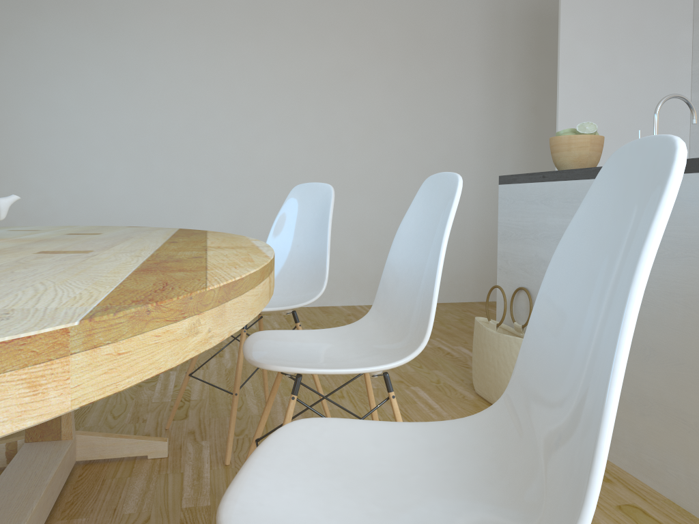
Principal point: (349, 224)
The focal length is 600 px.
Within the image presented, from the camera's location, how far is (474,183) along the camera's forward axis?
5.07 m

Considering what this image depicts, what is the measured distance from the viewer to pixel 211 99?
4.55 meters

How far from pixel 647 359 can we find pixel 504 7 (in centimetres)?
400

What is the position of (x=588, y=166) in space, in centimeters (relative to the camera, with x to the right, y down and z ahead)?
(92, -22, 233)

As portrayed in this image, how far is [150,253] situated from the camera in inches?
42.6

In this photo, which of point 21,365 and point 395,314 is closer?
point 21,365

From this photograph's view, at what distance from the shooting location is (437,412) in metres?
2.38

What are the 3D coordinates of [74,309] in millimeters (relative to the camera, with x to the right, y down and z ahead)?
(-235, 73, 516)

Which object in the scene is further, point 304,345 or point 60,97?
point 60,97

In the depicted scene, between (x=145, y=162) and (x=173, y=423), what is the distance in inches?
105

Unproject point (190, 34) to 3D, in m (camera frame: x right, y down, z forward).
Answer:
(-1.19, -1.41, 4.50)

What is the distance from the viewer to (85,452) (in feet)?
6.16

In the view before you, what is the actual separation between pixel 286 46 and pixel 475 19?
1607 millimetres

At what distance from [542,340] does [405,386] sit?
1.93 meters

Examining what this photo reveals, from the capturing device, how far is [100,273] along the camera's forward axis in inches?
30.6

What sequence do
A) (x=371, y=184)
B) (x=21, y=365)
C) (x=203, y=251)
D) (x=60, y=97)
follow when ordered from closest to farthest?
(x=21, y=365) < (x=203, y=251) < (x=60, y=97) < (x=371, y=184)

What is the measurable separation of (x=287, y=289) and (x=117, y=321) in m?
1.81

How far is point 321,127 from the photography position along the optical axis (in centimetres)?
475

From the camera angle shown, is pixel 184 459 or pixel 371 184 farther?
pixel 371 184

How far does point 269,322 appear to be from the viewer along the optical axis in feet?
13.6

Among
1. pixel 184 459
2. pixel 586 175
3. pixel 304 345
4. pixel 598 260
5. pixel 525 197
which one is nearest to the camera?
pixel 598 260

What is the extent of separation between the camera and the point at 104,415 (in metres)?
2.31

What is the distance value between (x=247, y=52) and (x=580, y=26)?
2.37 m
